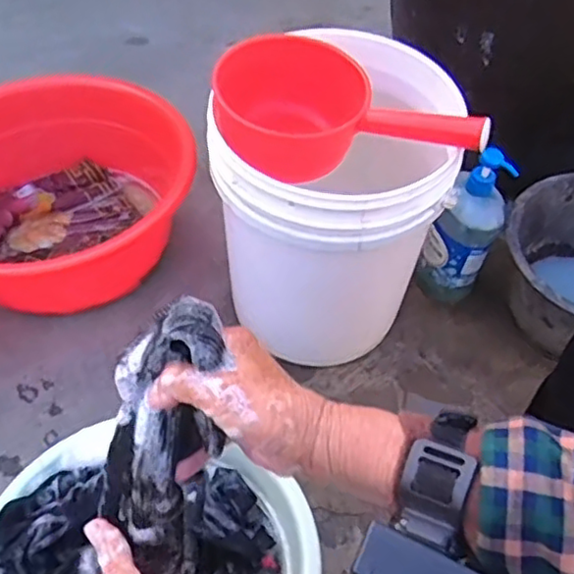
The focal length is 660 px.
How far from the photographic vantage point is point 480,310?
1053 millimetres

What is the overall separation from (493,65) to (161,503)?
81.1 cm

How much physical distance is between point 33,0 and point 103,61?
32.0 centimetres

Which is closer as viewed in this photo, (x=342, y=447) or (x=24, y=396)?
(x=342, y=447)

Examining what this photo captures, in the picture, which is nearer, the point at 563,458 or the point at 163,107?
the point at 563,458

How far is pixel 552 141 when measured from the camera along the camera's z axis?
106.9 cm

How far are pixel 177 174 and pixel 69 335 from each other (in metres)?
0.292

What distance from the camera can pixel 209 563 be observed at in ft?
2.359

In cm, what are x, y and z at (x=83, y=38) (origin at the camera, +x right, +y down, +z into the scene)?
(-46.5, -56.7, 154.6)

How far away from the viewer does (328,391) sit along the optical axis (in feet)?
3.171

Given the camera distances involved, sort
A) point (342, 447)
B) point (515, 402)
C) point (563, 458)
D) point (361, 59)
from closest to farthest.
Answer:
point (563, 458) → point (342, 447) → point (361, 59) → point (515, 402)

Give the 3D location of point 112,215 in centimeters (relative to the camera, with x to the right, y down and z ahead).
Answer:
(-29.1, -11.9, 111.2)

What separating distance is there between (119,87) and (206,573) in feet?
2.424

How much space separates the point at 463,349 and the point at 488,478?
683 mm

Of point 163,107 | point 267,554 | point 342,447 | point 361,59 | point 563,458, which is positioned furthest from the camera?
point 163,107

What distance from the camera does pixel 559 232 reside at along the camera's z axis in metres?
1.090

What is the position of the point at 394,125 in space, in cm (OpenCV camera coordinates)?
(11.9, -17.8, 74.2)

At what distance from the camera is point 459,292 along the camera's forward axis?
1.052m

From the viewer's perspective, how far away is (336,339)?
0.956m

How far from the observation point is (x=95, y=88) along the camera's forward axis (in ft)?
3.516

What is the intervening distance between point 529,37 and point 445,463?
76.9cm

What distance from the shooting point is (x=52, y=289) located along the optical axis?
3.090 ft

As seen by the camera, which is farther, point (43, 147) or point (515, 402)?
point (43, 147)
